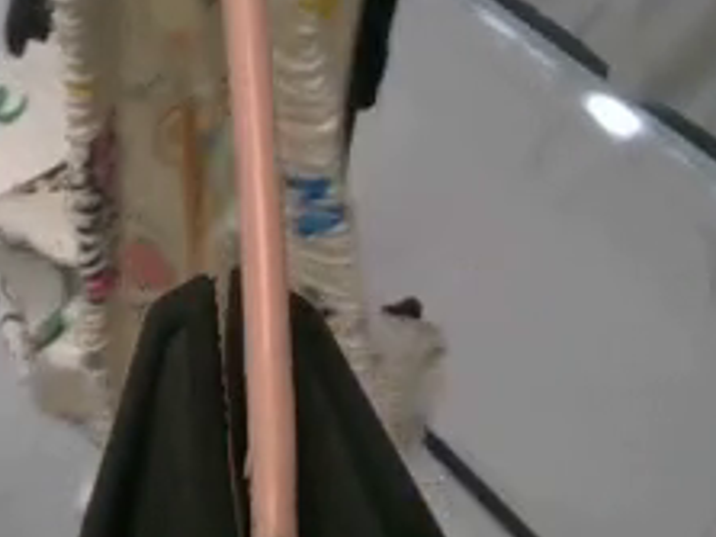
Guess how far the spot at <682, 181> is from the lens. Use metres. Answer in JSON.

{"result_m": 1.709}

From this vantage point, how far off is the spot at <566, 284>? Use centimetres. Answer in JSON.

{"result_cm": 153.6}

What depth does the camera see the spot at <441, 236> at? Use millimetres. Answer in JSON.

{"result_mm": 1561}

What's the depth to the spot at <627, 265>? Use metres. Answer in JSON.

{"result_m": 1.581}

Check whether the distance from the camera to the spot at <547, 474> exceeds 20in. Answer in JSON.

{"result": true}

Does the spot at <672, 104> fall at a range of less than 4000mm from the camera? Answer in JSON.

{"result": true}

